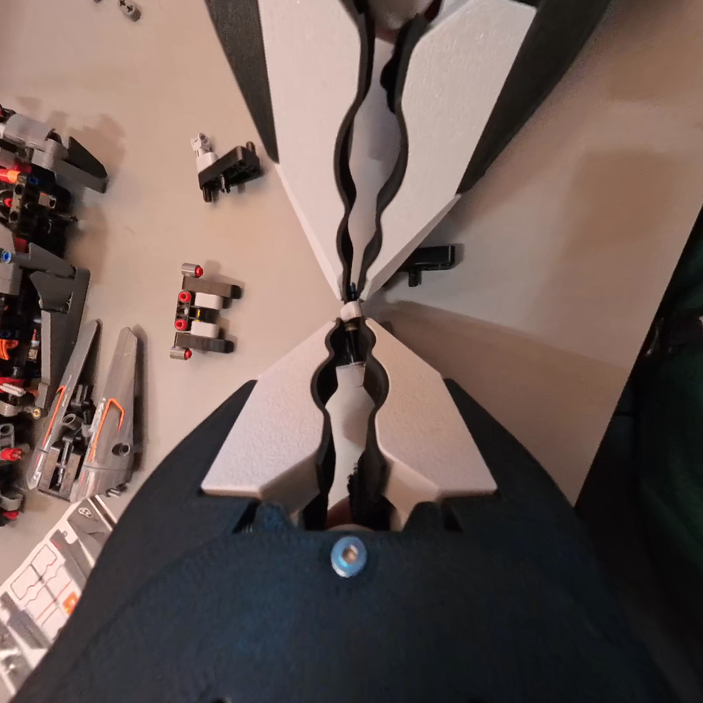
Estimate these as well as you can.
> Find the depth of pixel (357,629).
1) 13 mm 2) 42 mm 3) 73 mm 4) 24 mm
2
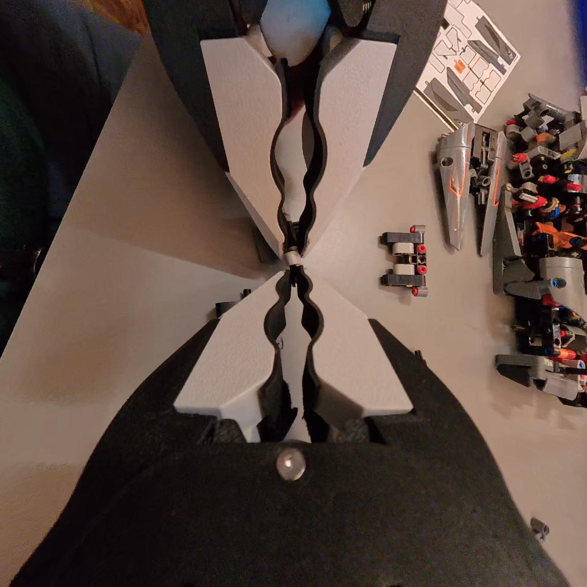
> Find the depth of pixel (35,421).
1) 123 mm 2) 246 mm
1
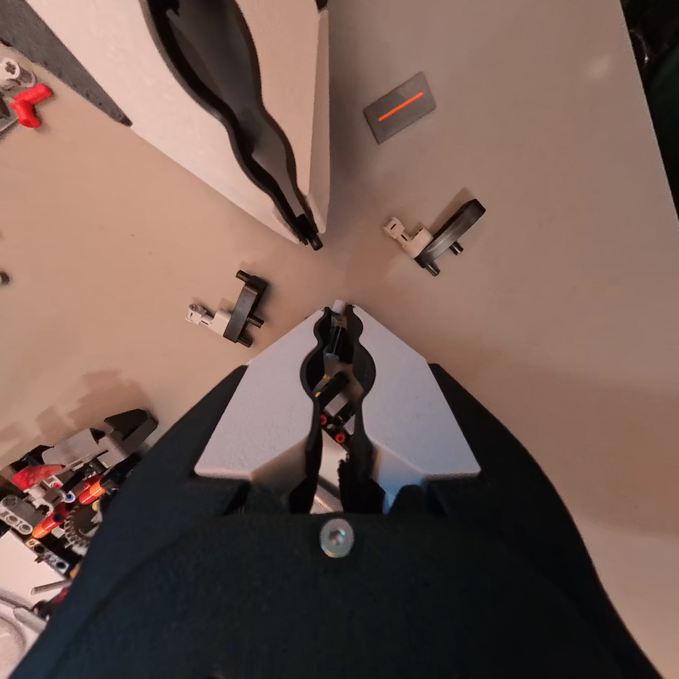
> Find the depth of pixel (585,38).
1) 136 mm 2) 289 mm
1
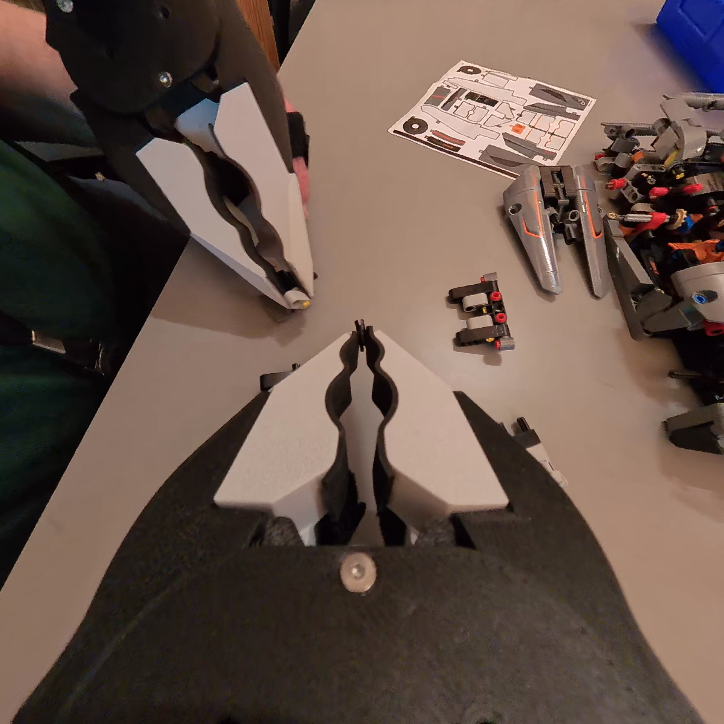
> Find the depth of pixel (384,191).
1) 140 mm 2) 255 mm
2
